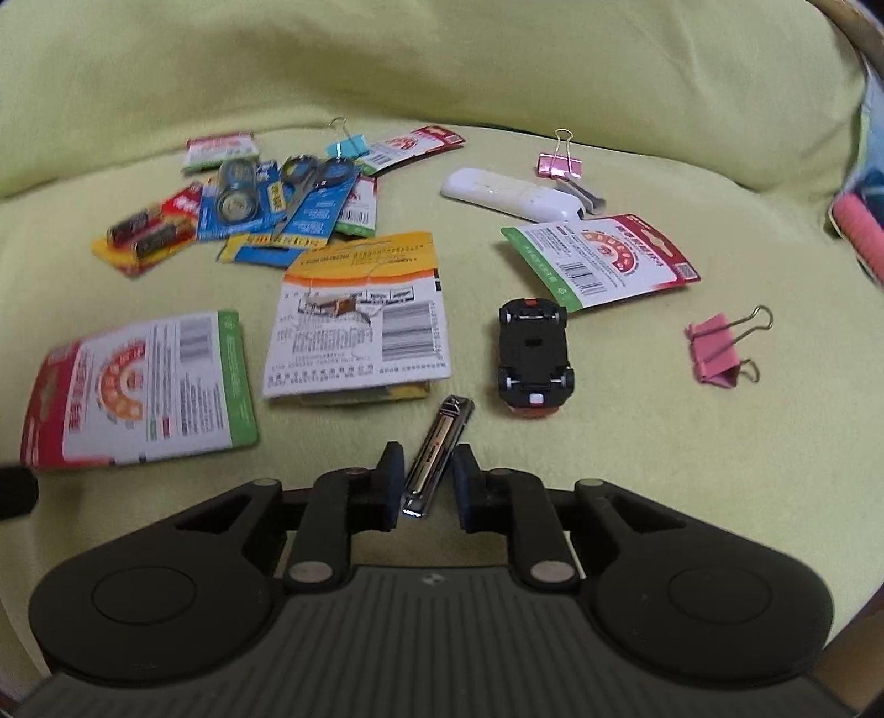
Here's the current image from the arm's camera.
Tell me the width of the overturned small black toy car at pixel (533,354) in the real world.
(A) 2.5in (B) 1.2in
(B)
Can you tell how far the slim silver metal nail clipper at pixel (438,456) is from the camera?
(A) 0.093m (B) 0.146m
(B)
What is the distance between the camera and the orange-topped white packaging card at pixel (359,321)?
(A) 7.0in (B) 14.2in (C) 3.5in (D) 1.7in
(A)
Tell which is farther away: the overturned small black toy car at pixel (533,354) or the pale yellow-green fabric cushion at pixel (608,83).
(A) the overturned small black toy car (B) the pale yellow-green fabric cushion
(B)
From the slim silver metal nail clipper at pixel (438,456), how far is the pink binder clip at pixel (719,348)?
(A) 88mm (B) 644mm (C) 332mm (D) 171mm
(D)
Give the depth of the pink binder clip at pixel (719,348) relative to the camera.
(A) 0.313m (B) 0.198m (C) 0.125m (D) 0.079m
(B)
